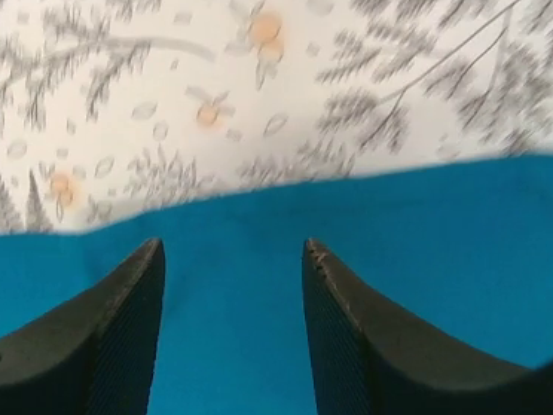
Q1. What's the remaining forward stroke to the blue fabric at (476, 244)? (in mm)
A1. About 43 mm

